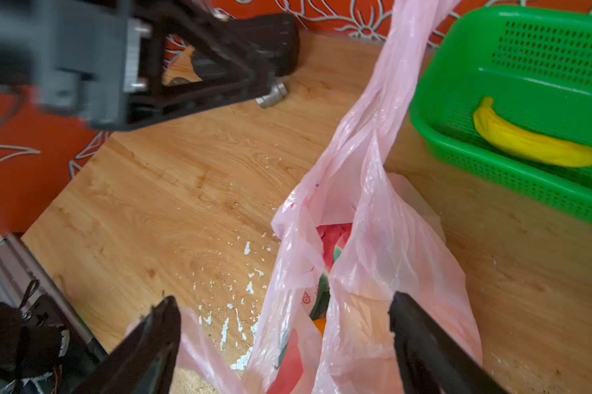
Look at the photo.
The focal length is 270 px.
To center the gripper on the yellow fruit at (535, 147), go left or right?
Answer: right
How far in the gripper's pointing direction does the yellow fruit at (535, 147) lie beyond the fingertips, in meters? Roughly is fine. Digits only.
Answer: 0.28
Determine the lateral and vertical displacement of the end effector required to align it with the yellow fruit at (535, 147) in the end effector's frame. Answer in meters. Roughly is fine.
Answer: 0.34 to the right and 0.06 down
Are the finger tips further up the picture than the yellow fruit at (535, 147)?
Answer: no
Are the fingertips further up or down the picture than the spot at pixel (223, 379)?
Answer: up
